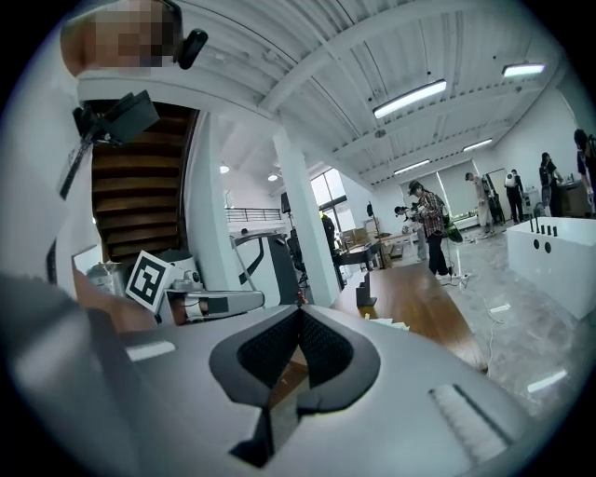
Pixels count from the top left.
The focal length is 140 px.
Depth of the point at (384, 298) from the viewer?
0.63 meters

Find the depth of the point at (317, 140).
2.23 meters

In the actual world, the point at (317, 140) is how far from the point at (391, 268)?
2.39 meters

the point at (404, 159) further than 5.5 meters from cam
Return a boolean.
false

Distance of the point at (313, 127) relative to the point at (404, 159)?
3.17 meters

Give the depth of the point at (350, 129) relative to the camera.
2.14 meters

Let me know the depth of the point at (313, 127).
1.96 meters

